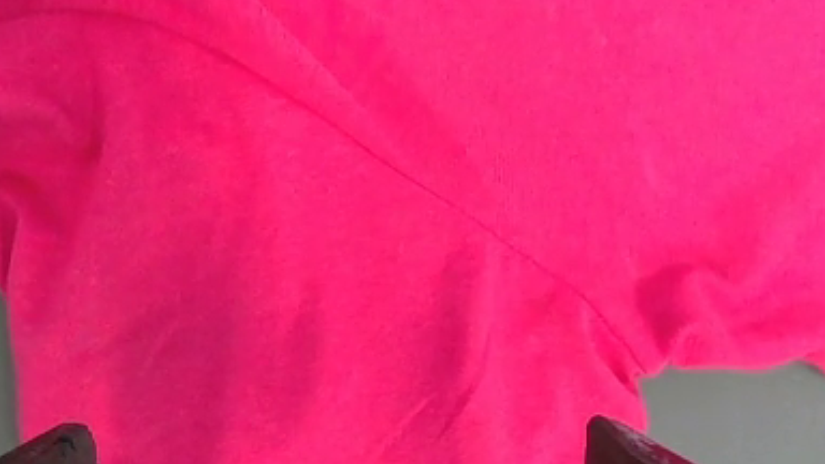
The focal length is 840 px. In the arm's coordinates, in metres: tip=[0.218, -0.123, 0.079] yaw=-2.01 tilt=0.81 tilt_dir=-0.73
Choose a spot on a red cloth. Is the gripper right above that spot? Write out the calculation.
Red cloth: at (355, 142)
Where the gripper would land: (267, 386)
Error right in the image: about 0.023 m
Error up in the image: about 0.059 m
Image right, in the arm's axes = (cos(yaw), sin(yaw)) = (cos(-2.01), sin(-2.01)) = (-0.425, -0.905)
Image up, in the arm's axes = (-sin(yaw), cos(yaw)) = (0.905, -0.425)
Move = error right * image right + error up * image up = 0.023 * (-0.425, -0.905) + 0.059 * (0.905, -0.425) = (0.044, -0.046) m
Goal = tip + move = (0.218, -0.123) + (0.044, -0.046) = (0.262, -0.169) m
Length of the move = sqrt(0.044^2 + (-0.046)^2) = 0.064 m
Lined up (within 0.02 m)? 0.064 >= 0.02, so no
